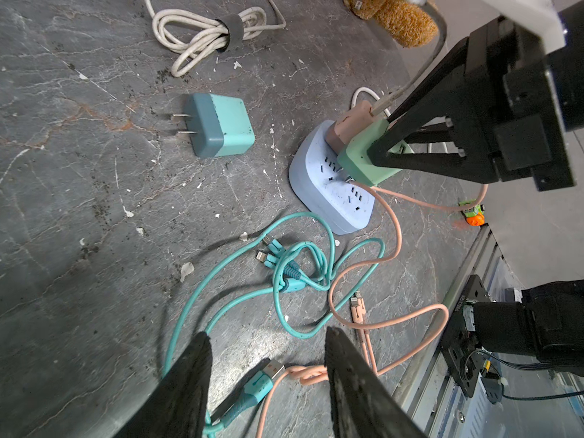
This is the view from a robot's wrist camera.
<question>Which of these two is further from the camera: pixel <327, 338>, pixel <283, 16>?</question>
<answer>pixel <283, 16></answer>
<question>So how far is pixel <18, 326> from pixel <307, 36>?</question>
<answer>~40.9 centimeters</answer>
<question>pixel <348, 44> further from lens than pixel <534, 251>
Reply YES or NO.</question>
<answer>NO</answer>
